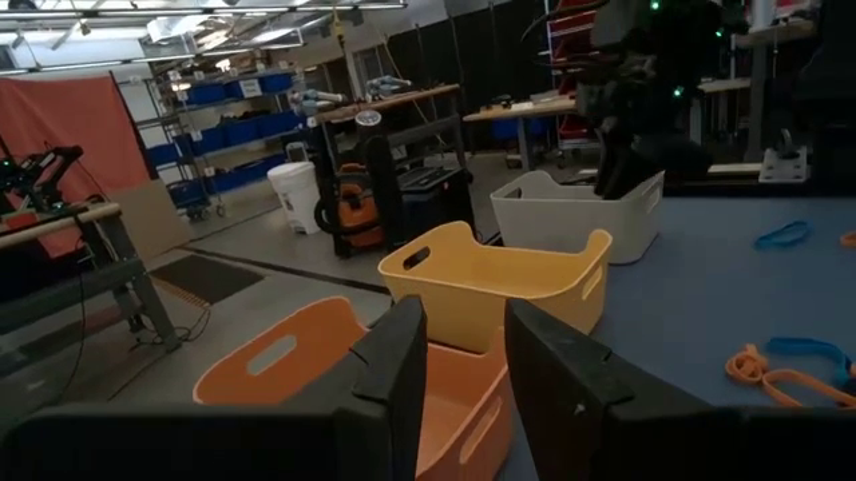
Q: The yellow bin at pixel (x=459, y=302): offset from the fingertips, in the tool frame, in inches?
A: Move 0.5 inches to the right, 4.6 inches down and 9.1 inches forward.
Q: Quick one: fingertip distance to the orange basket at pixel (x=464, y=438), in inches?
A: Close to 5.4 inches.
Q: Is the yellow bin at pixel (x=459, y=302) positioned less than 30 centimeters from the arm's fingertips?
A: yep
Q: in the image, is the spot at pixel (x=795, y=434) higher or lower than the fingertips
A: In the image, the spot at pixel (x=795, y=434) appears lower than the fingertips.
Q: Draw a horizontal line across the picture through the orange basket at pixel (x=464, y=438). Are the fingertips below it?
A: Nope.
